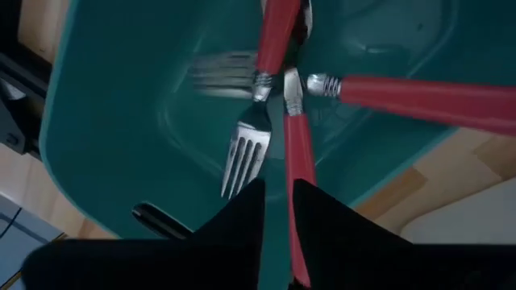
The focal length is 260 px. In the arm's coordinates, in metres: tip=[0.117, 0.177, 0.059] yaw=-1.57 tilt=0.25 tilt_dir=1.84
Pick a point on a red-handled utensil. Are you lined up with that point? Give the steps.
Red-handled utensil: pixel (298, 153)
Where the gripper would land: (294, 157)
Gap right in the picture ≈ 0.002 m
Gap up in the picture ≈ 0.002 m
Picture right, in the arm's axes = (cos(yaw), sin(yaw)) = (cos(-1.57), sin(-1.57)) = (0.001, -1.000)
Picture up, in the arm's axes = (-sin(yaw), cos(yaw)) = (1.000, 0.001)
Move = gap right · picture right + gap up · picture up = 0.002 · (0.001, -1.000) + 0.002 · (1.000, 0.001) = (0.002, -0.002) m
Target = tip + move = (0.117, 0.177) + (0.002, -0.002) = (0.119, 0.175) m
Distance to move = √(0.002² + (-0.002)²) = 0.003 m
Lined up (within 0.02 m)? 0.003 < 0.02, so yes
